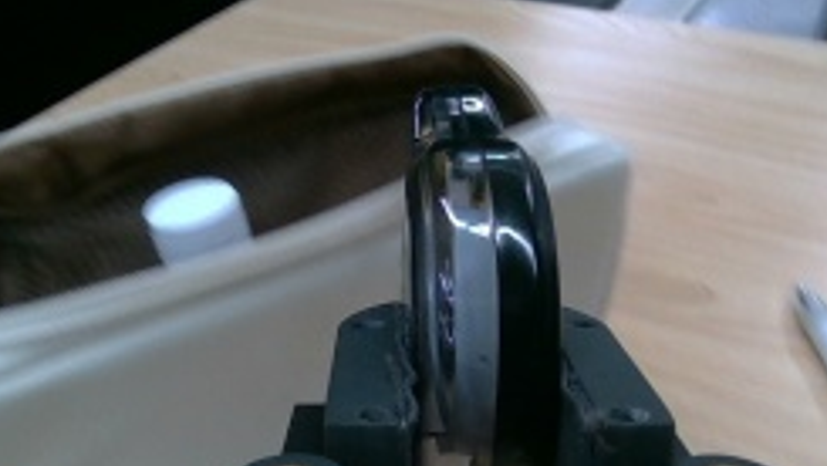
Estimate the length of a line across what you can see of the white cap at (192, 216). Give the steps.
Real size ≈ 2.4 cm
Edge pixels: (151, 230), (241, 202)
Size in the image = sqrt((241 - 151)^2 + (230 - 202)^2) = 94 px
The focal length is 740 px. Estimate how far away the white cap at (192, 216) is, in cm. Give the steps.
Depth = focal length * real size / size in the image = 740 * 2.4 / 94 = 18.9 cm
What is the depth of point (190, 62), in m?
0.50
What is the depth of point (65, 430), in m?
0.18
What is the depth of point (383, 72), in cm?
22.7
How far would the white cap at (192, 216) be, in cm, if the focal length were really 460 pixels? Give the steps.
Depth = focal length * real size / size in the image = 460 * 2.4 / 94 = 11.7 cm
